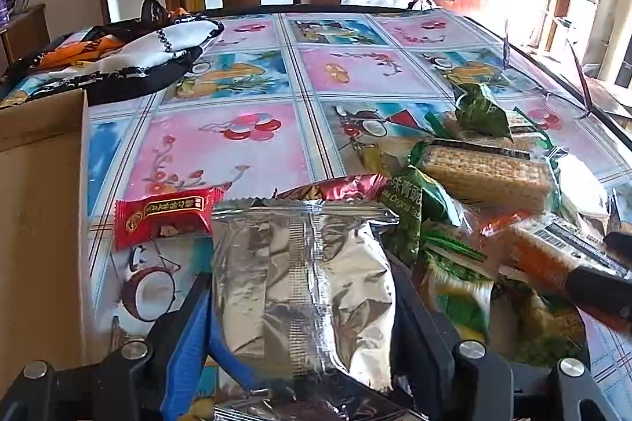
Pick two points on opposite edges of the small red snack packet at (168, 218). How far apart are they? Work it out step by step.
Physical size ≈ 2.4 cm
Opposite edges: (165, 194), (171, 235)
Apparent size = √((171 - 165)² + (235 - 194)²) = 41 px
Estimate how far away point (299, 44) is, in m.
0.434
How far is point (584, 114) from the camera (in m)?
0.313
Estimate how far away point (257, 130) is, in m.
0.279
